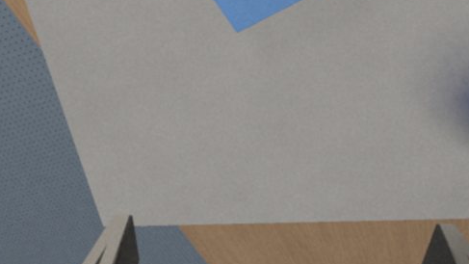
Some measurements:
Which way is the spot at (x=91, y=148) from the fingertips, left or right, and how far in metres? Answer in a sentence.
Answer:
The lateral offset of the spot at (x=91, y=148) from the gripper fingertips is 0.149 m left.
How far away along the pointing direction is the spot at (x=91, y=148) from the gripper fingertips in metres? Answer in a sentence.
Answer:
The fingertips would draw even with the spot at (x=91, y=148) after a forward move of 0.236 m.
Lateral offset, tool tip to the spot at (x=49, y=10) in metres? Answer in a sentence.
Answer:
Measured sideways from the fingers, the position of the spot at (x=49, y=10) is 0.146 m left.
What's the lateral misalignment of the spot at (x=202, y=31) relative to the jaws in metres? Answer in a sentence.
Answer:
The lateral shift required before the jaws line up with the spot at (x=202, y=31) is 0.044 m left.
